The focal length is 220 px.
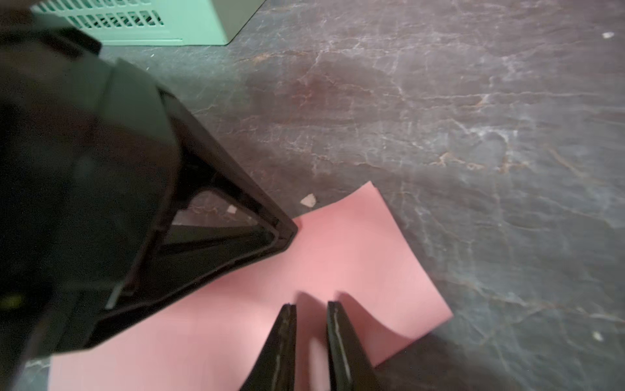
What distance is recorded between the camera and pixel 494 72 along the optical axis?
0.517ft

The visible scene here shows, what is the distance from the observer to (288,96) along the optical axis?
185 millimetres

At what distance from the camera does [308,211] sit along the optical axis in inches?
5.03

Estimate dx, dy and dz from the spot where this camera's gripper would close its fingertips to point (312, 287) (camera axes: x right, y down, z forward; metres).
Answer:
(0.001, -0.007, 0.010)

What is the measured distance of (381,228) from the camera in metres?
0.114

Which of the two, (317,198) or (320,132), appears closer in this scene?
(317,198)

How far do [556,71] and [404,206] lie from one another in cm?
14.6

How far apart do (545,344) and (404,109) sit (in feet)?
0.433

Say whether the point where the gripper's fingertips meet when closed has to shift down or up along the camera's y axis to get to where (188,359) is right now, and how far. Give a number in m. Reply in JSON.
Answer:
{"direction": "down", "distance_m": 0.022}

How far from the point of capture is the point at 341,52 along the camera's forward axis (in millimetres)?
203

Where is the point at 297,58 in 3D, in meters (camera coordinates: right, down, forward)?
(-0.011, -0.119, 0.212)

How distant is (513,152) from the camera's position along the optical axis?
12.4 cm

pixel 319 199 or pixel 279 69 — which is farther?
pixel 279 69

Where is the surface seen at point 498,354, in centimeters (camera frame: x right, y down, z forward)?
(7.3, 5.8, 8.3)

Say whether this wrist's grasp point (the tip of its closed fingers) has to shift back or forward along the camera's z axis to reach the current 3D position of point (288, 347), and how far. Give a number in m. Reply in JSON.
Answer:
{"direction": "back", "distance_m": 0.020}

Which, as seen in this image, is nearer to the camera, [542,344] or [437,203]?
[542,344]

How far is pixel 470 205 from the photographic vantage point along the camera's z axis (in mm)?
114

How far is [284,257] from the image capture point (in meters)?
0.115

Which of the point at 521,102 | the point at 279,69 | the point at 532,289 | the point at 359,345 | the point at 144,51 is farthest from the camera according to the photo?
the point at 144,51

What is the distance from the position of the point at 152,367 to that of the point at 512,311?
159 millimetres

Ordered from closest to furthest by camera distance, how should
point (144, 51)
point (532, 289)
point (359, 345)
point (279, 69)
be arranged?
point (359, 345)
point (532, 289)
point (279, 69)
point (144, 51)

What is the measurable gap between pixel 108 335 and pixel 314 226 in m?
0.086

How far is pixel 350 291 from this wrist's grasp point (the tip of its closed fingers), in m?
0.021

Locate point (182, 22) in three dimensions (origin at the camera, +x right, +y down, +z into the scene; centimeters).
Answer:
(-14.3, -17.7, 24.6)

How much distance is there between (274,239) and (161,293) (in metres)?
0.046

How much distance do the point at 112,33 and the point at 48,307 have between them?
0.395m

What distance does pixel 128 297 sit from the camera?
0.061 metres
